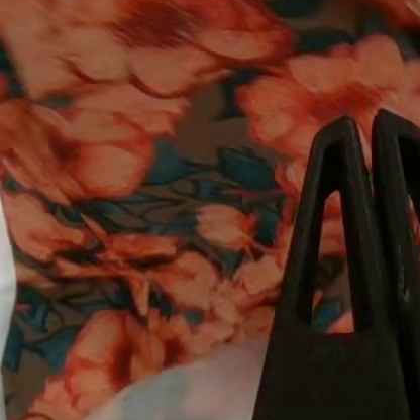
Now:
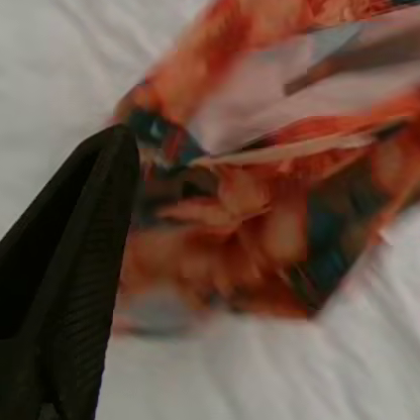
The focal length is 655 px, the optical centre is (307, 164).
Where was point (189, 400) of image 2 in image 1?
out of view
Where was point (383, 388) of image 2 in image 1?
out of view
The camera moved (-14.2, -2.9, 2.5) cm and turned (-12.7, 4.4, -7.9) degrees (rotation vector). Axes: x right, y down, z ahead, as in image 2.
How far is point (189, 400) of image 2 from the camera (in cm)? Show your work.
Same point in image 1: out of view, so can't triangulate
Estimated depth ≈ 54.7 cm
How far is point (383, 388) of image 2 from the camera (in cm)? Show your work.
Same point in image 1: out of view, so can't triangulate
Estimated depth ≈ 65.5 cm
